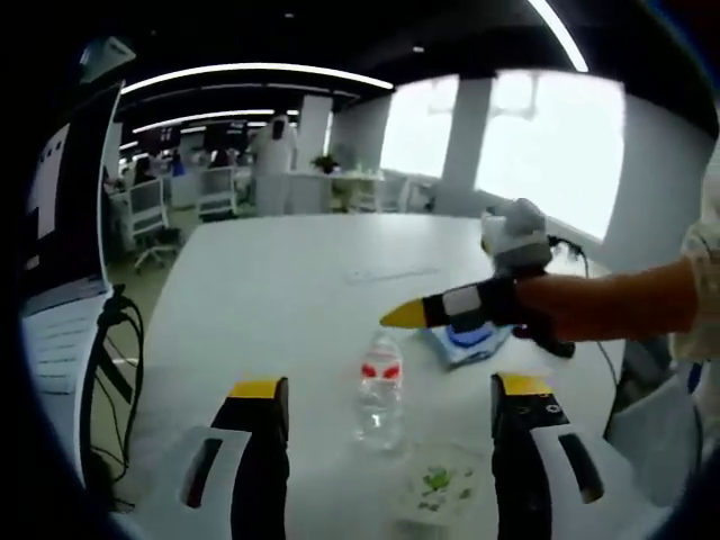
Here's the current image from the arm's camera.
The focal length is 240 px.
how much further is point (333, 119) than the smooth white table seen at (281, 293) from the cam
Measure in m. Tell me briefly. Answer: Depth-wise, point (333, 119) exceeds the smooth white table seen at (281, 293) by 4.56 metres.
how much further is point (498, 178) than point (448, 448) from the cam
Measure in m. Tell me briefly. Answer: Depth-wise, point (498, 178) exceeds point (448, 448) by 2.28 metres.
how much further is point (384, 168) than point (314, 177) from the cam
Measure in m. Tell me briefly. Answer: Depth-wise, point (384, 168) exceeds point (314, 177) by 3.01 metres.
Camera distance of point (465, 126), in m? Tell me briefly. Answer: Looking through the camera, point (465, 126) is about 2.64 metres away.
